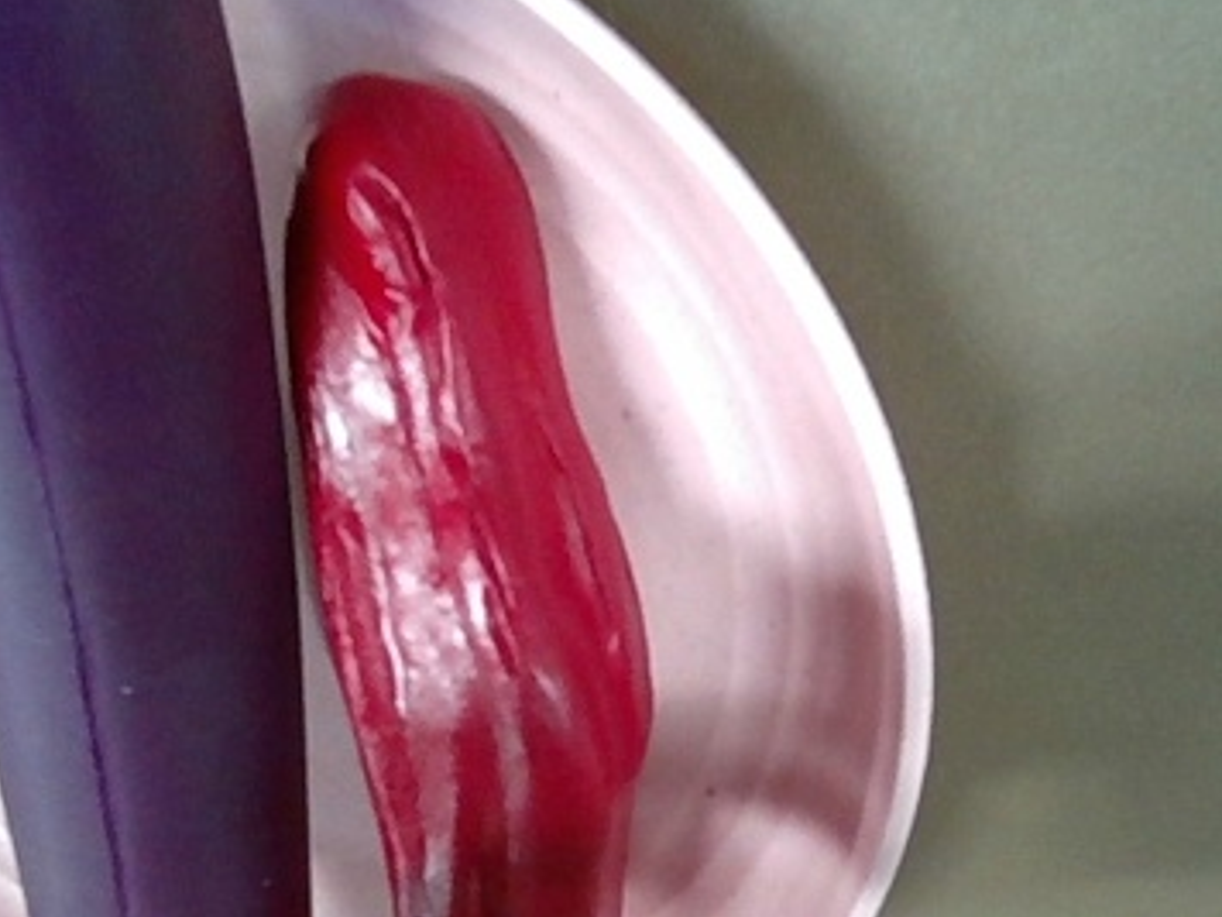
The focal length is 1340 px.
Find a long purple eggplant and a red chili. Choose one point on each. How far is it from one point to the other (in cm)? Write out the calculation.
Long purple eggplant: pixel (46, 386), depth ≈ 12.3 cm
Red chili: pixel (468, 626), depth ≈ 14.3 cm
Difference across the image ≈ 4.3 cm
Depth difference = 14.3 − 12.3 = 2.0 cm
Straight-line distance = √(difference across the image² + depth difference²) = √(4.3² + 2.0²) = 4.7 cm
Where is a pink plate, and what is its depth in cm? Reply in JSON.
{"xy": [801, 506], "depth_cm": 15.4}
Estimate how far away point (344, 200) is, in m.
0.132
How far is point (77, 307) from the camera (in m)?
0.120
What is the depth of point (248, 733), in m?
0.153
